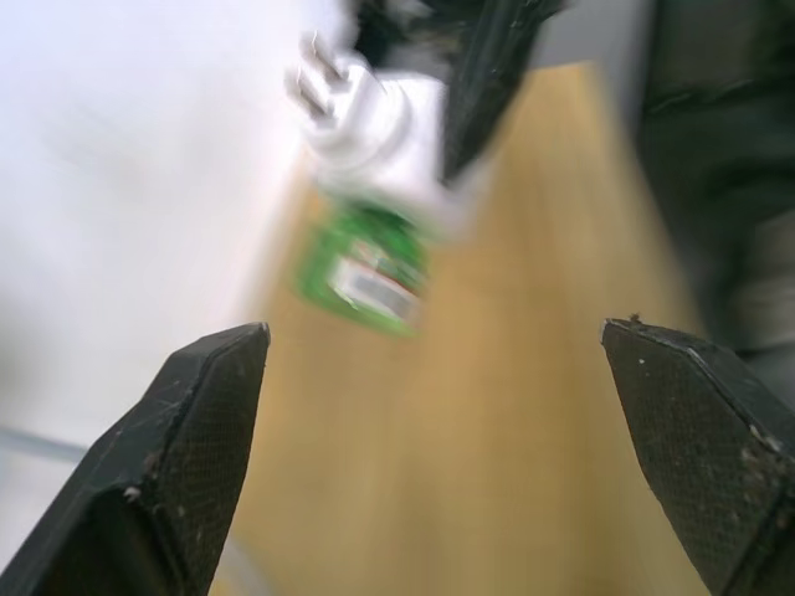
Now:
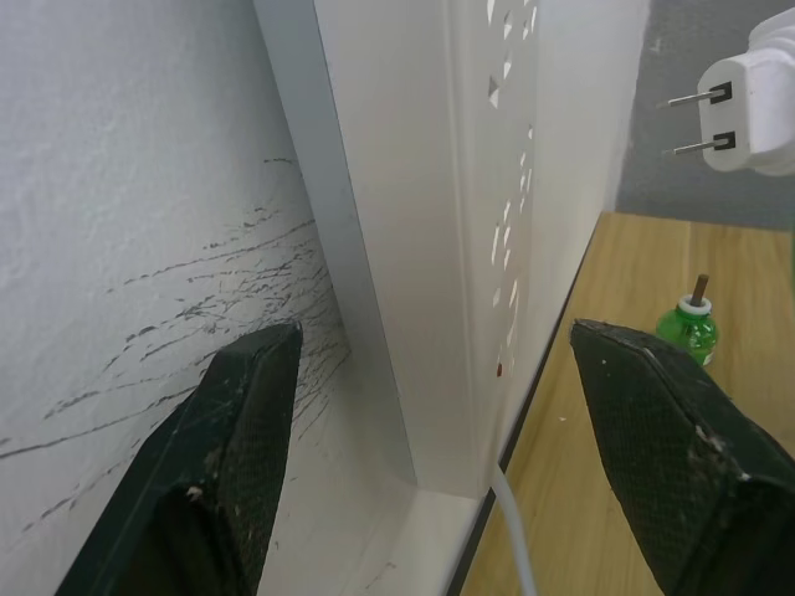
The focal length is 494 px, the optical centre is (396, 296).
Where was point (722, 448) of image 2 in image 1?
on the gripper
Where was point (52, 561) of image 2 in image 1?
out of view
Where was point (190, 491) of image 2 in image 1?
on the gripper
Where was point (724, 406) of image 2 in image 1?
on the gripper
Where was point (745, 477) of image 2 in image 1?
on the gripper
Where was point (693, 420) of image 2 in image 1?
on the gripper
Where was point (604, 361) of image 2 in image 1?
on the gripper
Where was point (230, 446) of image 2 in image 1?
on the gripper
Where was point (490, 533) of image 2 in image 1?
hidden
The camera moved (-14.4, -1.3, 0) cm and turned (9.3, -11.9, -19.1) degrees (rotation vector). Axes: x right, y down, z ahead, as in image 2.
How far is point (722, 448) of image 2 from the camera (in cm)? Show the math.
Same point in image 1: it moves with the camera, so can't triangulate
Estimated depth ≈ 5.8 cm
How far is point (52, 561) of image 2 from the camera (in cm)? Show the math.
Same point in image 1: out of view, so can't triangulate
Estimated depth ≈ 7.4 cm
